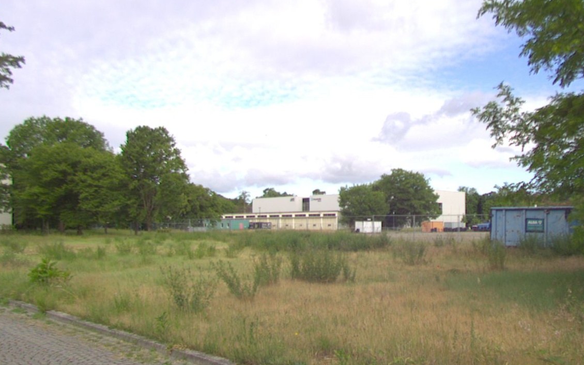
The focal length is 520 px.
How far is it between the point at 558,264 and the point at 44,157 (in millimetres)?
63045

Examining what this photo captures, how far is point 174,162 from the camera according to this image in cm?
5646

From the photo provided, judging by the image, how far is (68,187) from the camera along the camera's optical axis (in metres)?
61.8

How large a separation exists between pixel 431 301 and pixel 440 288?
1321 mm

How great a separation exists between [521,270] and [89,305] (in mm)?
10080

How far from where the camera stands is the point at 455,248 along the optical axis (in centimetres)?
1763

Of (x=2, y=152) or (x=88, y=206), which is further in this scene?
(x=2, y=152)

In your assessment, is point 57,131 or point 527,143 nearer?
point 527,143

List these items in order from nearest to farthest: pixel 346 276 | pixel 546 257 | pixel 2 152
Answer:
pixel 346 276 < pixel 546 257 < pixel 2 152

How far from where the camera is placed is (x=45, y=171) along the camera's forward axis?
65193 mm

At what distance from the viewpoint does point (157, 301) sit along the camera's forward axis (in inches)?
400

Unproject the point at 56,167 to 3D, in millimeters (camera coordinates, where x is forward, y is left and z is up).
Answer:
(62118, 26618, 1558)

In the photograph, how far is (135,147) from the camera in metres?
53.7

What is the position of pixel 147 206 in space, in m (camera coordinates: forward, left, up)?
(56.13, 15.03, -2.46)

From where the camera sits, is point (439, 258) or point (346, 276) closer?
point (346, 276)

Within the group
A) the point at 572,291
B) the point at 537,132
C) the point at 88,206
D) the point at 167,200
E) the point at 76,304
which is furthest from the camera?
the point at 88,206

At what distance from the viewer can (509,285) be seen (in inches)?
373

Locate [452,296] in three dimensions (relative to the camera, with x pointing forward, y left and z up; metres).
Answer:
(9.16, -2.96, -2.04)

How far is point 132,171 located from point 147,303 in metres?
44.9

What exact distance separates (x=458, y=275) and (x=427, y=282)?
1.50m

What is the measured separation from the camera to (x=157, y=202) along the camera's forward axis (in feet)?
172

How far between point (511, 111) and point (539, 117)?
21.9 inches

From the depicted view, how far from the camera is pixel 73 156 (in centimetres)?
6523
